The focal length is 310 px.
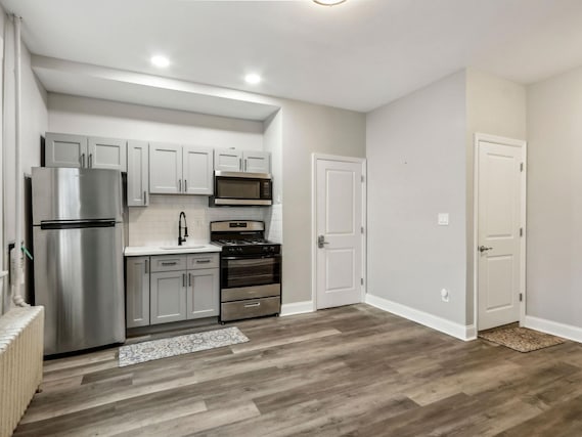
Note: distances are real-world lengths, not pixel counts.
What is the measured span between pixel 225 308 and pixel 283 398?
5.23 ft

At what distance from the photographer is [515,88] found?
3.63 m

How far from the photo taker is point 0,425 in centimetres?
148

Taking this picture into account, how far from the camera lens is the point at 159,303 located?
3256 millimetres

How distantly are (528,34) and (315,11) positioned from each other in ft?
5.96

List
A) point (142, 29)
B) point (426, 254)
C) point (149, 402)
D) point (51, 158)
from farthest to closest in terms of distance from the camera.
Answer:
point (426, 254), point (51, 158), point (142, 29), point (149, 402)

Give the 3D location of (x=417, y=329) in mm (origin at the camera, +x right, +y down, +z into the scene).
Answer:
(1423, 1249, 3540)

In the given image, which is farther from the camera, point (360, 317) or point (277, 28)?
point (360, 317)

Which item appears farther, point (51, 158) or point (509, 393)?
point (51, 158)

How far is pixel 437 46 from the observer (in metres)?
2.81

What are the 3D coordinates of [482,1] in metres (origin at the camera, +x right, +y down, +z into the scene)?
(1.34, -1.52, 2.23)

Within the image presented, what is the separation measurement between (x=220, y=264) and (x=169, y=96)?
205 cm

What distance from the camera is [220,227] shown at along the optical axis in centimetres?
407

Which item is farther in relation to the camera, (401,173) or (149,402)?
(401,173)

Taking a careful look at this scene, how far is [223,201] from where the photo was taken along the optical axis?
12.5ft

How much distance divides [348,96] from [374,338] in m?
2.89

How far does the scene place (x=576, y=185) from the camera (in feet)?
10.9

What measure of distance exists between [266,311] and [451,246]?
224cm

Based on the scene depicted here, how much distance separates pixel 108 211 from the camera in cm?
282

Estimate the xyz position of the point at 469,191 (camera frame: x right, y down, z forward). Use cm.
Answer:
(184, -27, 327)

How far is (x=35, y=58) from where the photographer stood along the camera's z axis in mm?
2765

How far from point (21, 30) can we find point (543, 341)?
220 inches

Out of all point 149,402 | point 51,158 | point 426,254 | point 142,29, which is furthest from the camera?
point 426,254
